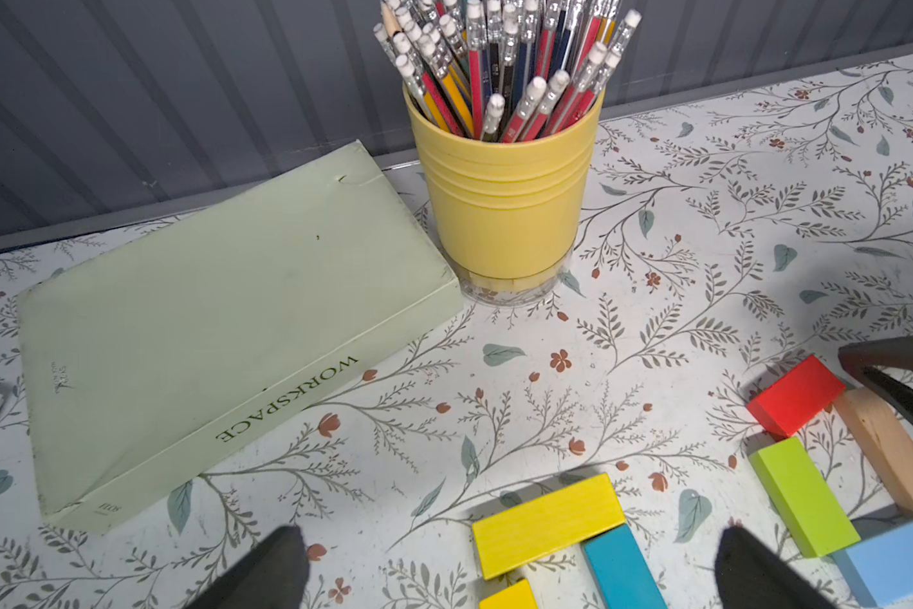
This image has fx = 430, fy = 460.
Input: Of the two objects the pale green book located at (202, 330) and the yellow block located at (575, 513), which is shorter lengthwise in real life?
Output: the yellow block
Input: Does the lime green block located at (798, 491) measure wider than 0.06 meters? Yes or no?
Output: no
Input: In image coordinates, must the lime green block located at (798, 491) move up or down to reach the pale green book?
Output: up
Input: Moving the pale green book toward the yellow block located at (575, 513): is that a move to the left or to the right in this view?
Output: right
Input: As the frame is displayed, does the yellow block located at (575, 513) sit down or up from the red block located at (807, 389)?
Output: down
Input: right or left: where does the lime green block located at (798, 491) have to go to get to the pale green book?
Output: left
